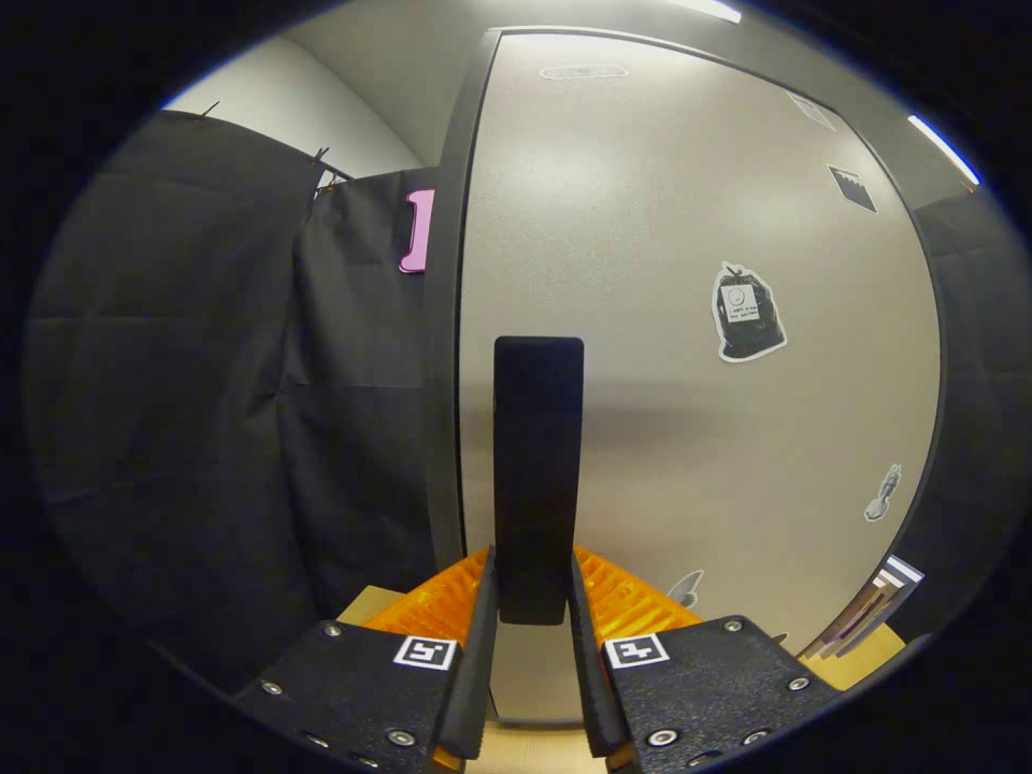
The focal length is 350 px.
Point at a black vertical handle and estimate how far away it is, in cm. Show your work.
Position in the image: (535, 358)
Endpoints: (495, 480), (577, 480)
Size in pixels = 577 - 495 = 82 px
Actual size ~ 2.8 cm
Depth = focal length * actual size / size in pixels = 350 * 2.8 / 82 = 12.0 cm
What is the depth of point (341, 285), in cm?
88.0
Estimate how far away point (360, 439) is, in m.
0.886
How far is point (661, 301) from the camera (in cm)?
14.5
